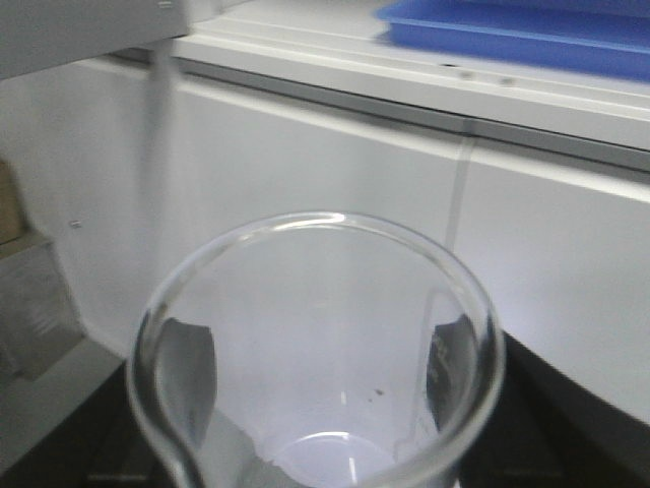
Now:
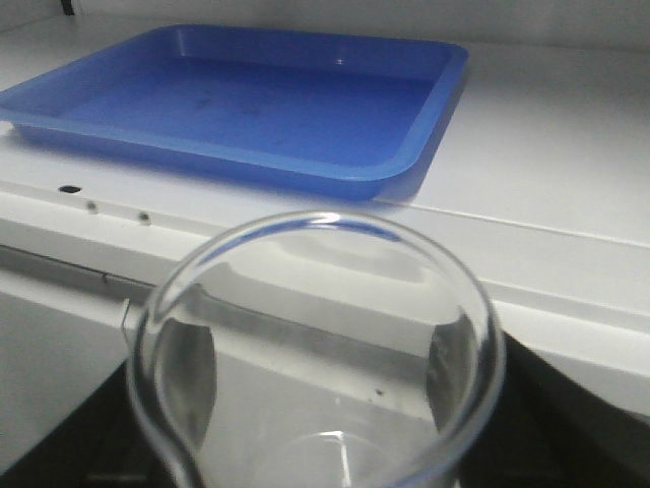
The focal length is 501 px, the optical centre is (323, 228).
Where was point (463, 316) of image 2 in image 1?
on the gripper
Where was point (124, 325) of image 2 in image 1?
[474, 155]
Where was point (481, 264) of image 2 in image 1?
out of view
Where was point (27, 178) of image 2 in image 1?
[411, 59]
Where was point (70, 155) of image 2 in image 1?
[429, 49]
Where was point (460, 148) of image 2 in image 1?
out of view
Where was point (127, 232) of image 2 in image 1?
[496, 89]
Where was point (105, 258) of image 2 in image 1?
[479, 105]
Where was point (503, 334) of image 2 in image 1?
on the gripper
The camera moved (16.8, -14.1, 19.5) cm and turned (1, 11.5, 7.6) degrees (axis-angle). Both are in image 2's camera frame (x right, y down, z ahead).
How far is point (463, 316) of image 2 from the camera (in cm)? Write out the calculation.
Match in image 1: it moves with the camera, so can't triangulate
Estimated depth ≈ 10.4 cm
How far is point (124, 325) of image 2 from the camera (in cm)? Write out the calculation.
Match in image 1: (474, 155)
Lens distortion: small
Corrected for the turn = (474, 155) rotated by (-1, -11.5, -7.6) degrees = (359, 154)
Disparity in x = 359 − 124 = 235 px
Pixels from centre = 359 − 323 = 36 px
Depth = (focal length × move right − pixels from centre × move ahead) ÷ disparity = (501 × 16.8 − 36 × 19.5) ÷ 235 = (8416.8 − 702) ÷ 235 = 7714.8 ÷ 235 = 32.8 cm
